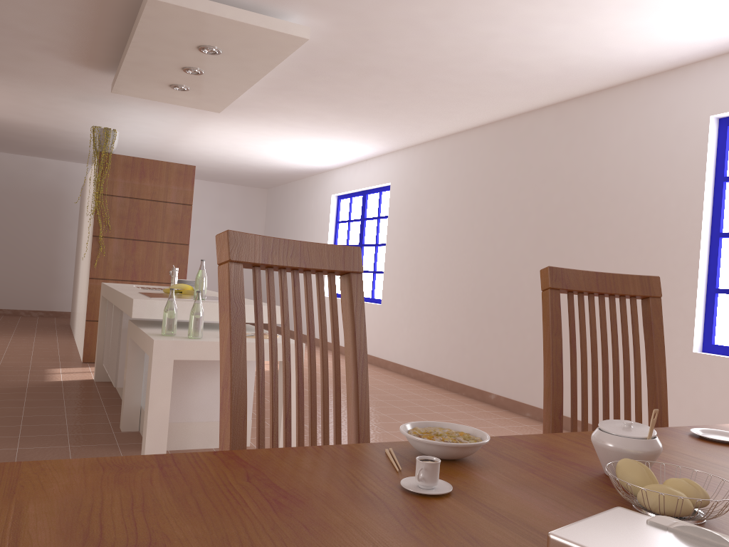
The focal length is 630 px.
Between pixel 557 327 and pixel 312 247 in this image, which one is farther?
pixel 557 327

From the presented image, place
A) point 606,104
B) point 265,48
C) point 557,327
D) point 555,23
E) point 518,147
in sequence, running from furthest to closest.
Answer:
point 518,147, point 606,104, point 265,48, point 555,23, point 557,327

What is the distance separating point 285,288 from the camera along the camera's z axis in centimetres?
118

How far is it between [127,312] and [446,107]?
3.18 m

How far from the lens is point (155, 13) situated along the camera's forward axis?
11.4 feet

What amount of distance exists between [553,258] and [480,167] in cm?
133

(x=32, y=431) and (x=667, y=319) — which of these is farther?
(x=667, y=319)

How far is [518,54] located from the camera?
4024 mm

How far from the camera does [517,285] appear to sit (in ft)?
17.3

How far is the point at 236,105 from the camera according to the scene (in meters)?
5.80

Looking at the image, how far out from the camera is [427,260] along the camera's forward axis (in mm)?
6540

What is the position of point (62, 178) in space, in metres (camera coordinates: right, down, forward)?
(-4.82, -1.52, 10.07)

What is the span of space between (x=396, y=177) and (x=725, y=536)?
6839 mm

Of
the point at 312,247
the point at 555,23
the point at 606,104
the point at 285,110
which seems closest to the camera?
the point at 312,247

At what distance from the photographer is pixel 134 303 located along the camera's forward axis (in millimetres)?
3279

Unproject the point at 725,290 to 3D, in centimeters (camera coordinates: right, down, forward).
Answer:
(214, 10, 374)

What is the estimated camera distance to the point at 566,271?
155 centimetres

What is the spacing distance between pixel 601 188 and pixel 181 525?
14.5ft

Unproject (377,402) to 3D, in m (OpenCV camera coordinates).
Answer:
(0.11, 1.05, 5.13)

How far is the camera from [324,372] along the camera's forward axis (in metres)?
1.22

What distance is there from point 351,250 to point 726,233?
10.8 feet

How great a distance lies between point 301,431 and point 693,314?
3392 mm

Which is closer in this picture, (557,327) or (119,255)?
(557,327)
